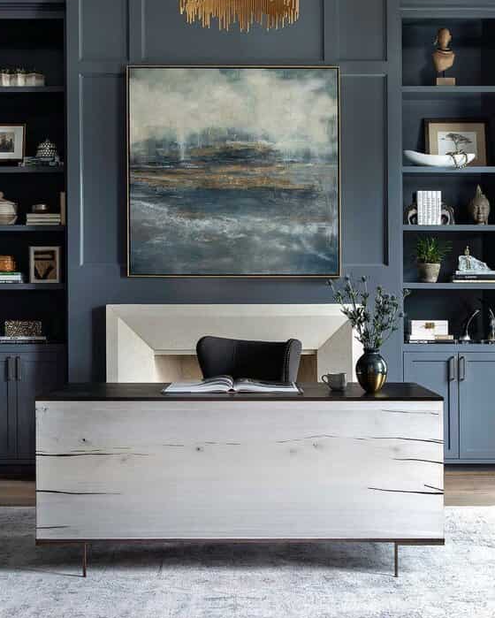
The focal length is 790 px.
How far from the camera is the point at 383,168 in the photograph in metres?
5.23

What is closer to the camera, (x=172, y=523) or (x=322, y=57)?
(x=172, y=523)

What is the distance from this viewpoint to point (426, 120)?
5700 millimetres

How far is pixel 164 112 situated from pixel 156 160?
0.31 meters

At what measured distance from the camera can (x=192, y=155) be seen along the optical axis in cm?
517

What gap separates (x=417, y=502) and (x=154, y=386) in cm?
127

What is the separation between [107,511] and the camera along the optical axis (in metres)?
3.24

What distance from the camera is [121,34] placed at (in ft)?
16.9

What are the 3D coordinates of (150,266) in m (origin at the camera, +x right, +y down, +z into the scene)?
(-0.63, -0.28, 5.17)

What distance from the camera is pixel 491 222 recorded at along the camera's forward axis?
223 inches

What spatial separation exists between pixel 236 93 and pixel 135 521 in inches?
118

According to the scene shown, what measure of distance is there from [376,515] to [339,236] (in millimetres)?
2342

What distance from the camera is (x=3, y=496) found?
15.3ft

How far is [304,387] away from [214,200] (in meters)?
1.90

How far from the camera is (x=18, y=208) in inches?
223

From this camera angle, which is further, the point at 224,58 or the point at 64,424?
the point at 224,58

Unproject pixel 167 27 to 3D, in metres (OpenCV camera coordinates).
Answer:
(-0.52, -1.82, 5.16)

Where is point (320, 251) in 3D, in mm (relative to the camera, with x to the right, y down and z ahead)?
(475, -374, 5194)

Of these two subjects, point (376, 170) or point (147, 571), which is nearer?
point (147, 571)

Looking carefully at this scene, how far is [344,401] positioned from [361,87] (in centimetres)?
269

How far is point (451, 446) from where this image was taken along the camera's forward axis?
5.31 metres
